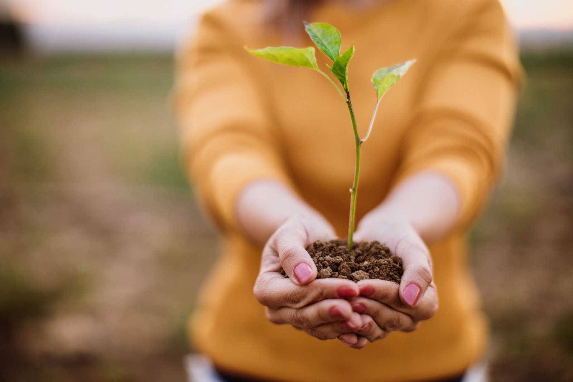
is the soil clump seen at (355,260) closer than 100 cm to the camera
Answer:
yep
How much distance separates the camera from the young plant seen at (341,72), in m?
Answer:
That's 0.415 m.
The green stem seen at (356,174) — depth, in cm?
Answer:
43.9 cm from the camera.
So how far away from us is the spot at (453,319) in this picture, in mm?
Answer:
Close to 634 mm.
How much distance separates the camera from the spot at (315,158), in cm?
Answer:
The camera is 65.8 cm from the spot at (315,158).
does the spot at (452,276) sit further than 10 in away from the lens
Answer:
yep
